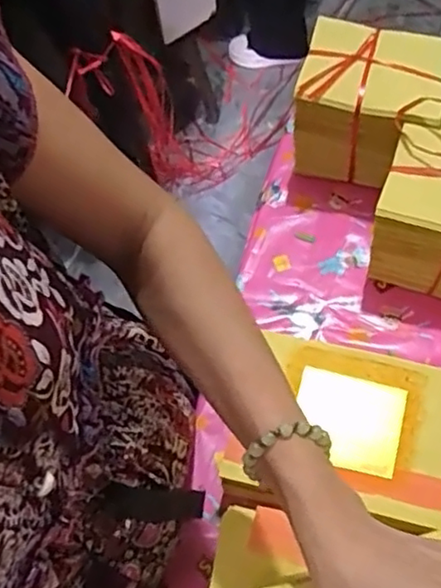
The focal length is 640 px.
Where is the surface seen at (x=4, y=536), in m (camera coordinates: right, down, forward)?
(-0.098, 0.112, 0.298)

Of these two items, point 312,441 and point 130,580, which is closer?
point 312,441

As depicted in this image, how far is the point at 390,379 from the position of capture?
633mm

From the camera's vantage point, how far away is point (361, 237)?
2.565ft

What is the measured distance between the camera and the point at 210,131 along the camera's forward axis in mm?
1877

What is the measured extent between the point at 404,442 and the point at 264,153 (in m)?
1.277

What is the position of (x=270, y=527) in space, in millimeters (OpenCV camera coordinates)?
(41, 188, 503)

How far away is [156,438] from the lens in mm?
507

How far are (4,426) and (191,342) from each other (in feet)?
0.426

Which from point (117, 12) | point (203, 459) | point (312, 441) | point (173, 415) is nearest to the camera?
point (312, 441)

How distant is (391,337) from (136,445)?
1.167 ft

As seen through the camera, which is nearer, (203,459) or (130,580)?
(130,580)

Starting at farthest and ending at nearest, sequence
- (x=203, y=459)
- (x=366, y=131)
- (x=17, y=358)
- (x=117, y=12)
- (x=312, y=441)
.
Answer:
(x=117, y=12), (x=366, y=131), (x=203, y=459), (x=312, y=441), (x=17, y=358)

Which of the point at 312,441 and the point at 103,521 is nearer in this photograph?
the point at 312,441

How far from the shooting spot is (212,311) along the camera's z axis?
382mm

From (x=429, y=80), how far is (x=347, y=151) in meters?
0.119

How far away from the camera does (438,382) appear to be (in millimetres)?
622

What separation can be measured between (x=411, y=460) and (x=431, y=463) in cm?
1.9

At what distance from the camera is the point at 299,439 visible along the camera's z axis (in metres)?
0.348

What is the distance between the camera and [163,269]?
388 millimetres

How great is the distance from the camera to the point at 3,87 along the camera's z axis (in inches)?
12.07

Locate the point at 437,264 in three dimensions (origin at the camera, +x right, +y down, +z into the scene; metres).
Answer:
(0.234, -0.032, 0.672)

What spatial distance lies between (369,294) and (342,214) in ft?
0.380
